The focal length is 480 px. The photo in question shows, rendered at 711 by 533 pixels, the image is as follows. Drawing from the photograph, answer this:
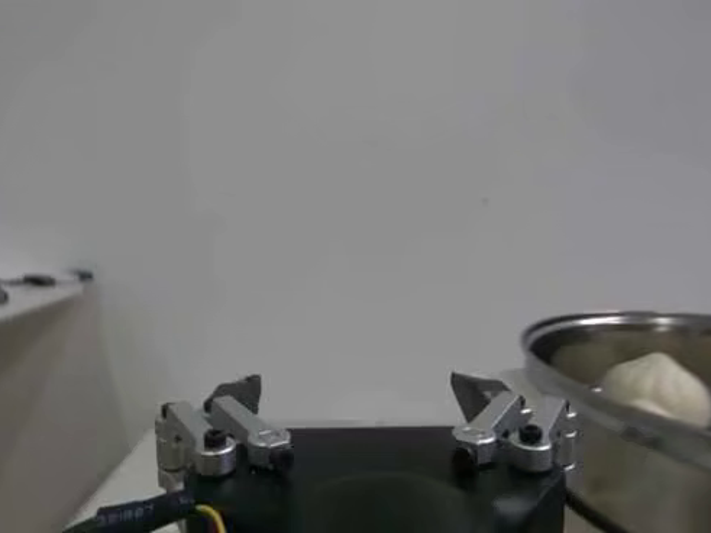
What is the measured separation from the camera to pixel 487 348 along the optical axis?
0.680 metres

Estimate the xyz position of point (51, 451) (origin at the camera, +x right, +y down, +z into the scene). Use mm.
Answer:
(-449, 272, 671)

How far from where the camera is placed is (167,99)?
0.621 m

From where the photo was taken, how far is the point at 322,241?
65.3 cm

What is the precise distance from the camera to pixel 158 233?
643 millimetres

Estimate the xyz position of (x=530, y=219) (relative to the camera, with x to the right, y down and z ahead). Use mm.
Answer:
(238, -64, 659)

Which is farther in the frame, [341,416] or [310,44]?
[341,416]

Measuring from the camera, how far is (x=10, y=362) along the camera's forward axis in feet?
2.143

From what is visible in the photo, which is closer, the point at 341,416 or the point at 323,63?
the point at 323,63

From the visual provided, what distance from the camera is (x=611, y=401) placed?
246mm

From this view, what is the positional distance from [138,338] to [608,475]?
0.601 meters

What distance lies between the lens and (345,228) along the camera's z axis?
652 mm

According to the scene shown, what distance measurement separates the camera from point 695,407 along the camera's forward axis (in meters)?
0.366

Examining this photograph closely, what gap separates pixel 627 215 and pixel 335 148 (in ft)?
1.340

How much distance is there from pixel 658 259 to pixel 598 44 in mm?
300

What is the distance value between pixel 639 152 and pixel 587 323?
34.5 cm

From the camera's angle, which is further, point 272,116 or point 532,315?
point 532,315

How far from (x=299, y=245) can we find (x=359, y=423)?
0.271m

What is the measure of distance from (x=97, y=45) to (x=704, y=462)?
73.5cm

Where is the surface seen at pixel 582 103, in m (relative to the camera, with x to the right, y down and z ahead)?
(0.298, -0.214, 0.639)

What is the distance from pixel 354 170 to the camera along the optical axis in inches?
25.30
